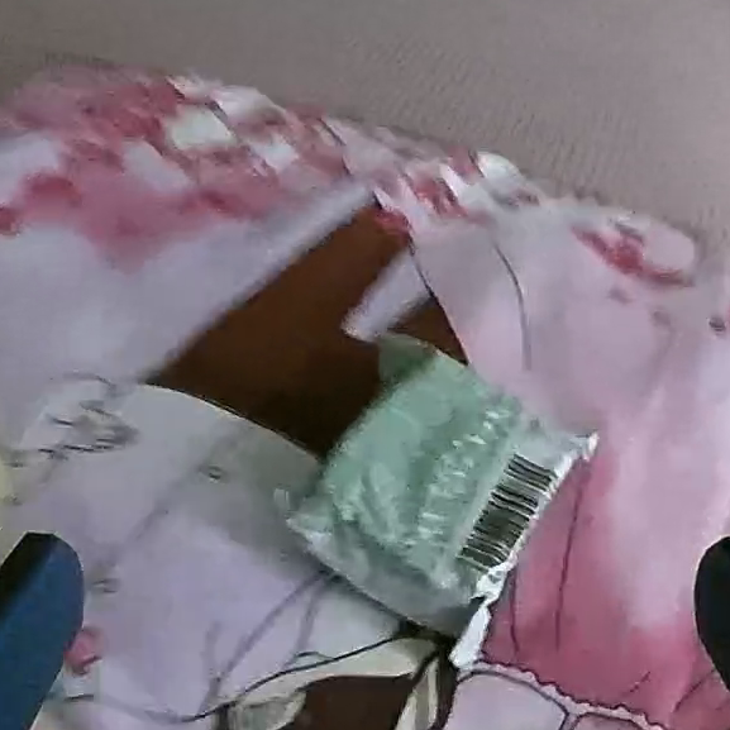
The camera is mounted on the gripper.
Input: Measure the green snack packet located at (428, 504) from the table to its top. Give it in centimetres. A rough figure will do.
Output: 3
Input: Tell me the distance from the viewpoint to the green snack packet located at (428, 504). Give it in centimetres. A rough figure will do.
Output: 18
